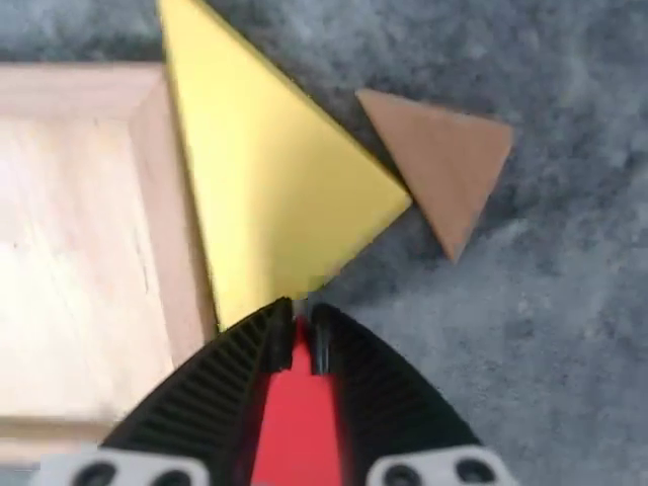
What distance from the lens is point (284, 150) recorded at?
0.104 m

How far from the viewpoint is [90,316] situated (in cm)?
12.9

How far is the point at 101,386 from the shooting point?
0.142m

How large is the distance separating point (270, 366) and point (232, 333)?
0.012 metres

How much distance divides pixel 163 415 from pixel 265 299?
0.145 feet

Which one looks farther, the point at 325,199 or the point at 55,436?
the point at 55,436

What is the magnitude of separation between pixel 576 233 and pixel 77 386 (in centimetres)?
15.1

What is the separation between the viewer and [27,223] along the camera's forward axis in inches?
4.59

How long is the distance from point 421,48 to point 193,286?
79 mm

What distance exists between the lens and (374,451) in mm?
81

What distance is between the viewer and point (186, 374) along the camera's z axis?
0.315 ft

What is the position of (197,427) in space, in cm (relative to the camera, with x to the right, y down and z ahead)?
(-2.5, 3.4, 8.4)

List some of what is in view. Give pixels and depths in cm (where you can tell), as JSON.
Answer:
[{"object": "red triangle", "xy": [293, 405]}, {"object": "tray", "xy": [167, 222], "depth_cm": 11.0}]

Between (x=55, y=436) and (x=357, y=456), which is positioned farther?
(x=55, y=436)

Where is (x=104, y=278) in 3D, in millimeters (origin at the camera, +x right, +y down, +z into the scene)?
(-62, 10, 123)

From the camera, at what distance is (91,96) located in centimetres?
9.7

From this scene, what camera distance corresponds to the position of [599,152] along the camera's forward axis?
0.348 feet

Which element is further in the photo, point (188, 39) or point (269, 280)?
point (269, 280)
